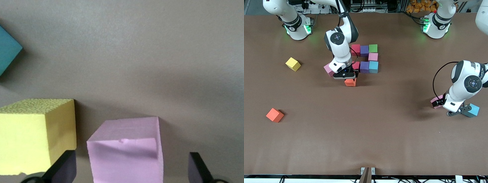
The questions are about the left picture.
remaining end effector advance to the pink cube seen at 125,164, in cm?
0.6
